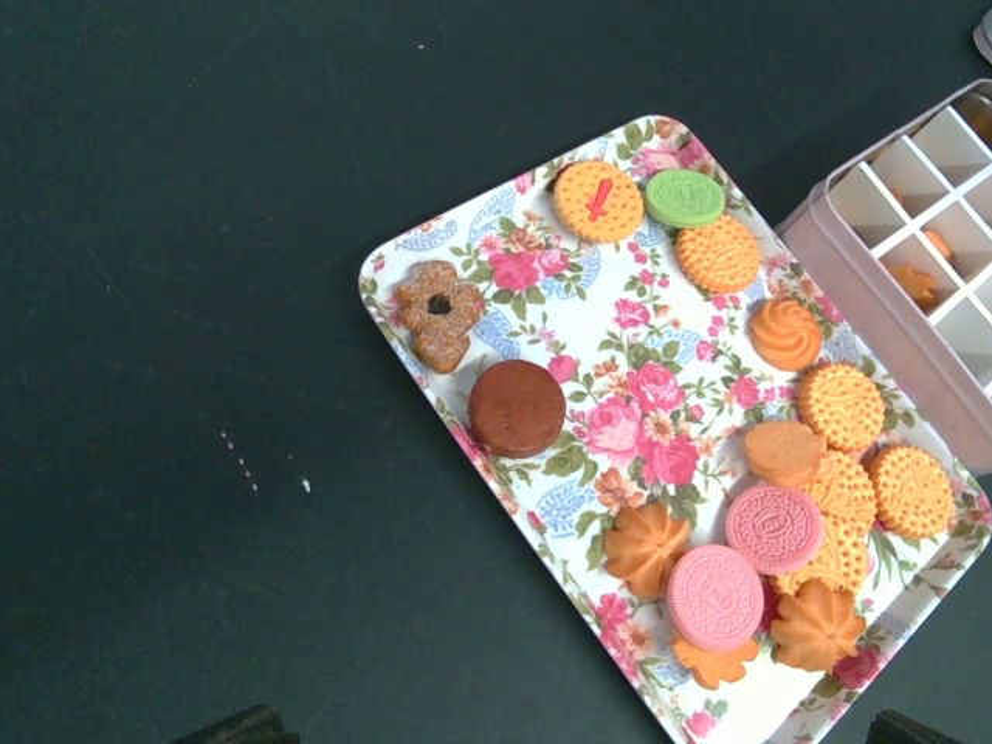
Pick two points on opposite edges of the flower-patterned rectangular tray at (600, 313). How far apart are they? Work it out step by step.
True span ≈ 29.6 cm
Opposite edges: (505, 184), (873, 677)
Span in the image = √((873 − 505)² + (677 − 184)²) = 615 px
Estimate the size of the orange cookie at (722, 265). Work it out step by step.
True span ≈ 4.0 cm
Opposite edges: (707, 225), (733, 292)
Span in the image = √((733 − 707)² + (292 − 225)²) = 72 px
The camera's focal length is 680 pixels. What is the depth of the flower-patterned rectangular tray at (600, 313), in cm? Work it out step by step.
Depth = focal length × true span / span in the image = 680 × 29.6 / 615 = 32.7 cm
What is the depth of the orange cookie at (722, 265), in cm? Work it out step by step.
Depth = focal length × true span / span in the image = 680 × 4.0 / 72 = 37.8 cm
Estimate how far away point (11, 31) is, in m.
0.32
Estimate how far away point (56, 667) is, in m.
0.25
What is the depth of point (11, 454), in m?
0.26
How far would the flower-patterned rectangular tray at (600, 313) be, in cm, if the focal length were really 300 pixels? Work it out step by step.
Depth = focal length × true span / span in the image = 300 × 29.6 / 615 = 14.4 cm
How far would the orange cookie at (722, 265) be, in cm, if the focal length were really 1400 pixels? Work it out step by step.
Depth = focal length × true span / span in the image = 1400 × 4.0 / 72 = 77.8 cm
